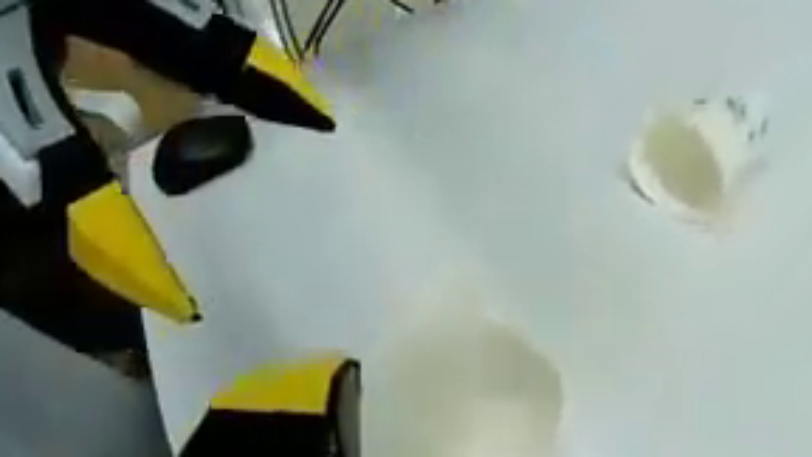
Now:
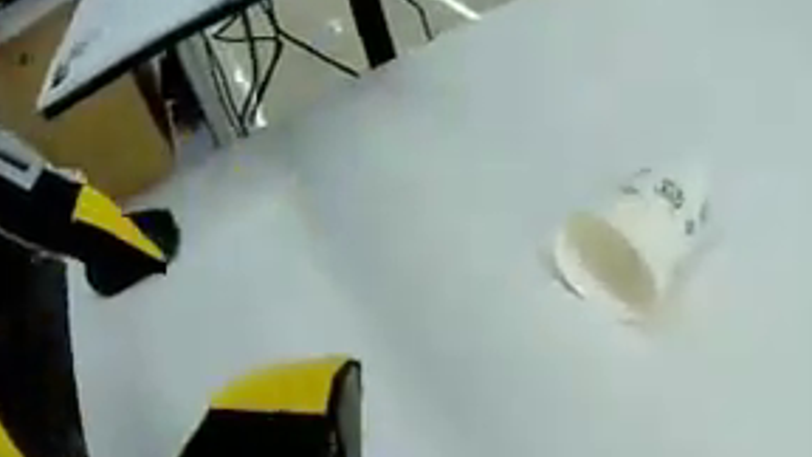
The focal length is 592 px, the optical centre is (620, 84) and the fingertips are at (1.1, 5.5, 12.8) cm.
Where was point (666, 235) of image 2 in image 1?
[733, 143]
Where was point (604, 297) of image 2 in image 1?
[672, 202]
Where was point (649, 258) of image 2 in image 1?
[721, 159]
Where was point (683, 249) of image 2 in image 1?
[746, 158]
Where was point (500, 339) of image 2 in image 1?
[577, 234]
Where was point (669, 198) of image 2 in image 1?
[734, 112]
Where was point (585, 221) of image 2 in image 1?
[665, 124]
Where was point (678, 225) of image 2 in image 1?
[742, 136]
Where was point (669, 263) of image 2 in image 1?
[734, 170]
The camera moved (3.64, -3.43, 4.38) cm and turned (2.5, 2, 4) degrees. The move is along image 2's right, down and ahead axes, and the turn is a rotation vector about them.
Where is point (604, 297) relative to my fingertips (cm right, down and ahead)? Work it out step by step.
Same point in image 1: (672, 202)
Lens distortion: too large to triangulate
Depth by eye ≈ 33.1 cm
Right of the camera ≈ -0.9 cm
Down from the camera ≈ 12.5 cm
From the fingertips = (right, down, depth) - fingertips = (-0.9, 12.5, 33.1) - (1.1, 5.5, 12.8) = (-2.0, 7.0, 20.3) cm
Would closing now pinch that exact spot? no
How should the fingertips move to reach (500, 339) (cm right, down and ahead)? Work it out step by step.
Same point in image 1: (577, 234)
Lens distortion: too large to triangulate
Depth by eye ≈ 31.0 cm
Right of the camera ≈ -6.8 cm
Down from the camera ≈ 14.5 cm
From the fingertips = (right, down, depth) - fingertips = (-6.8, 14.5, 31.0) - (1.1, 5.5, 12.8) = (-7.9, 9.0, 18.2) cm
Would closing now pinch that exact spot? no
